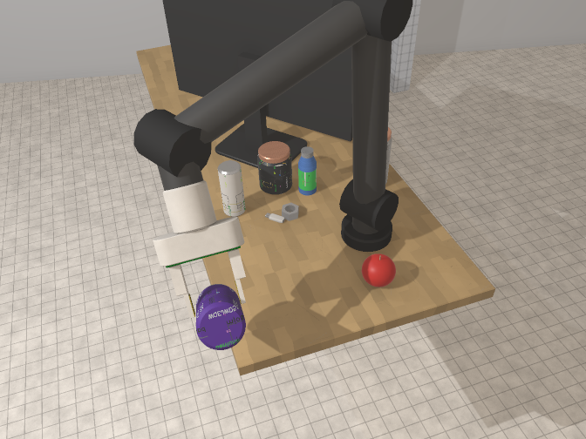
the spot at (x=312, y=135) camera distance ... 1.55m
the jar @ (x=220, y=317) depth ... 0.84m
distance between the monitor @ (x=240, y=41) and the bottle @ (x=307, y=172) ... 0.36m
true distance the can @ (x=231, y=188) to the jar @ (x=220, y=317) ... 0.45m
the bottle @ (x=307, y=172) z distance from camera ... 1.30m
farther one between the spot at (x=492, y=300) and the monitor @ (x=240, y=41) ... The spot at (x=492, y=300)
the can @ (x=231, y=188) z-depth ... 1.23m
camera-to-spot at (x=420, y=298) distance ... 1.10m
